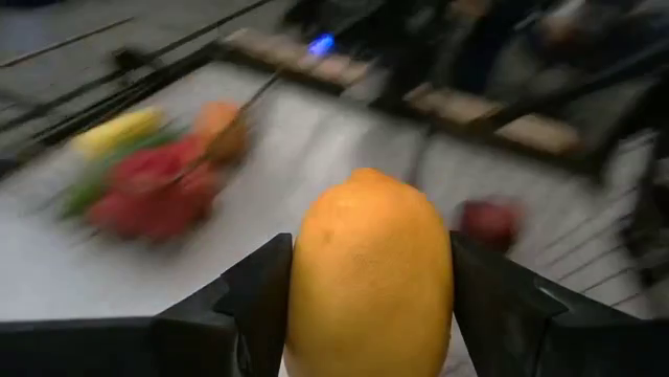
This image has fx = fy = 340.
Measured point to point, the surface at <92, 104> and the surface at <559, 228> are 27 inches apart.
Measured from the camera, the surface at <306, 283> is 3 inches away.
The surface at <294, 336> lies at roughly 3 inches from the camera.
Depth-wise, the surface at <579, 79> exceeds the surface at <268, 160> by 3 inches.
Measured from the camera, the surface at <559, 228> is 18 inches away.
